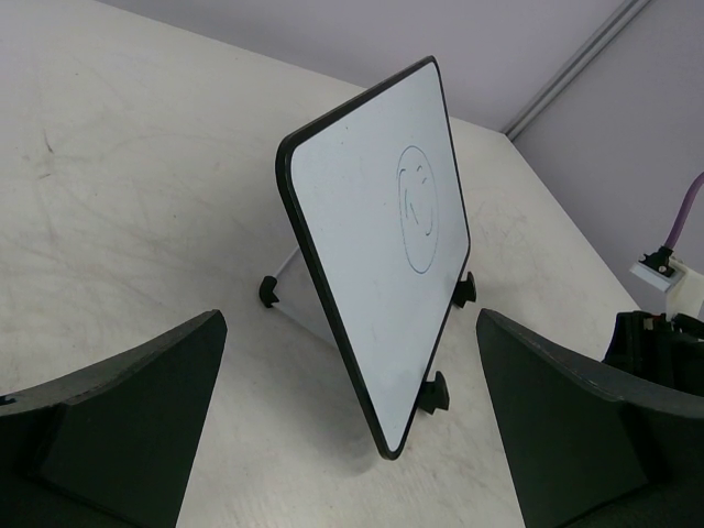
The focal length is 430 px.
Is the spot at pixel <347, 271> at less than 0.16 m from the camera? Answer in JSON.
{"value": false}

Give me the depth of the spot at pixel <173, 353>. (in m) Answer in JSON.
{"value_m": 0.108}

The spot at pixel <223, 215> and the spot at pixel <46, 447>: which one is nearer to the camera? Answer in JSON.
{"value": "spot at pixel <46, 447>"}

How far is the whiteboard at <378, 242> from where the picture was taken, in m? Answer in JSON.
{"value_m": 0.270}

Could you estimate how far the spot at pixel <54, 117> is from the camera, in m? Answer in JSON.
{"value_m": 0.325}

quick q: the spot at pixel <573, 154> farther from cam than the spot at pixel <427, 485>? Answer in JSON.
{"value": true}

